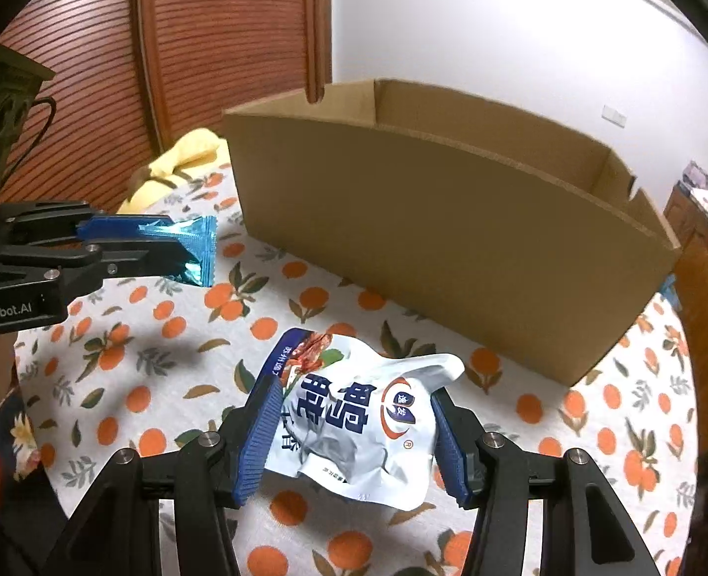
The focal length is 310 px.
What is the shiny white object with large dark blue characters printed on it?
It is a sealed packet with Chinese writing on it, which looks like a snack bag.
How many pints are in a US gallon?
There are 8 pints in a US gallon.
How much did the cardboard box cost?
The photo doesn't show a price, so I can't tell how much it cost.
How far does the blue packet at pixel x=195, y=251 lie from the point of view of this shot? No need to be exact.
13 centimeters.
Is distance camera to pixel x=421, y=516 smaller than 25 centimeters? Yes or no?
Yes.
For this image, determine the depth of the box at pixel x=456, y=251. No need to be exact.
16 centimeters.
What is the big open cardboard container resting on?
It is resting on a white cloth patterned with oranges and leaves.
